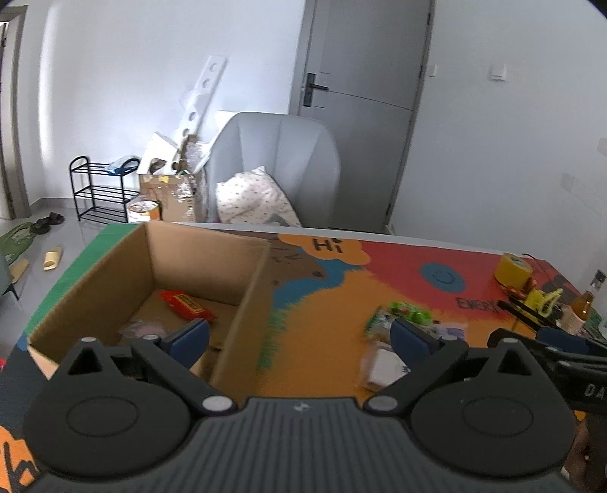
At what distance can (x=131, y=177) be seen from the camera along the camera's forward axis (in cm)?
164.7

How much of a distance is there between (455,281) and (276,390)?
0.386m

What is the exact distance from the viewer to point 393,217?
2.071m

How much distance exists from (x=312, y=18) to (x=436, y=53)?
85.0 cm

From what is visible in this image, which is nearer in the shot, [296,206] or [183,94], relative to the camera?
[296,206]

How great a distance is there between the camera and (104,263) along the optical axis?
0.744 ft

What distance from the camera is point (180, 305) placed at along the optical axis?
301mm

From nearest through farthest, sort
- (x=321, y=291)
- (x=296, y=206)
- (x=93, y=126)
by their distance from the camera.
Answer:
(x=321, y=291), (x=296, y=206), (x=93, y=126)

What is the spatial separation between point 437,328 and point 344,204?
73.37 inches

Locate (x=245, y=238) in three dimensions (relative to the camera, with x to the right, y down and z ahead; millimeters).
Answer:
(-57, -16, 289)

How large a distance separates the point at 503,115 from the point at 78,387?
55.10 inches

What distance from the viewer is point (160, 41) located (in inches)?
52.86

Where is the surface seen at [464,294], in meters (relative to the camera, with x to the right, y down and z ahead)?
(0.291, 0.071, 0.438)

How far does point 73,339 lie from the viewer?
181 millimetres

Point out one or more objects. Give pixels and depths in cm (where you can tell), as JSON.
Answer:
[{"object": "grey armchair", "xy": [281, 167], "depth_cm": 103.4}, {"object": "small bottle", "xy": [584, 303]}, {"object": "clear wrapped snack", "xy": [140, 329]}, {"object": "open cardboard box", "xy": [250, 288], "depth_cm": 22.4}, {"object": "red snack packet", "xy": [186, 303], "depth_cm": 30.3}]

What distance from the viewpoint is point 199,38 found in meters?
1.373

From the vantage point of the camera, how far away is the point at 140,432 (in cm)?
4.4

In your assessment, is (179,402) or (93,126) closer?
(179,402)
